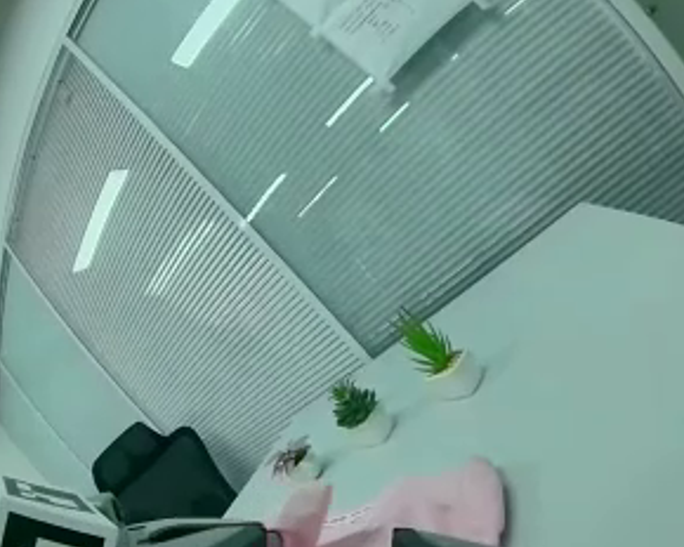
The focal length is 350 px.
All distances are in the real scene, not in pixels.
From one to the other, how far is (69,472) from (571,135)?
11.076ft

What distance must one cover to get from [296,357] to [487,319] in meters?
0.696

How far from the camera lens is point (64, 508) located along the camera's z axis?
0.128 m

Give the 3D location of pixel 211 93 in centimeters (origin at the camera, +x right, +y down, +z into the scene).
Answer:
(-37.2, -54.2, 100.7)

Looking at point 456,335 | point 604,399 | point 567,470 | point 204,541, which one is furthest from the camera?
point 456,335

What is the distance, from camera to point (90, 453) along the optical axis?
5.870 ft

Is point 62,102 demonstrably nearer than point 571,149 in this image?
No

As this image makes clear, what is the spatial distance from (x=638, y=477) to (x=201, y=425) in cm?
152.6

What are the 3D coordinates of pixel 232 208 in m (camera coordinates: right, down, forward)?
(-0.322, -0.200, 1.056)

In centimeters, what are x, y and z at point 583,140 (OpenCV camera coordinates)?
(55.6, -33.4, 75.9)

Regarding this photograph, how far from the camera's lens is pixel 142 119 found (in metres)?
1.073

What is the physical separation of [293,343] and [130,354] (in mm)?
818

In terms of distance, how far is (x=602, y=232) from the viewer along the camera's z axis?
0.507 metres

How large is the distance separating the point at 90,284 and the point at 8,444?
2.568 metres

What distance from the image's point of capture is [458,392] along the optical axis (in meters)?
0.407

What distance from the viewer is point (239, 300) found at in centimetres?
113.7

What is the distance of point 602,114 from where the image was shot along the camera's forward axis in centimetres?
73.2

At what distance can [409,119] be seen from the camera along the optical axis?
2.867 ft

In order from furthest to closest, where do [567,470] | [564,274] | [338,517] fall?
1. [564,274]
2. [338,517]
3. [567,470]

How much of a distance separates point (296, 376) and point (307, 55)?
3.092 feet

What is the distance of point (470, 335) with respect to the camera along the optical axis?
57.2 centimetres

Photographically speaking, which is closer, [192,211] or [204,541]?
[204,541]
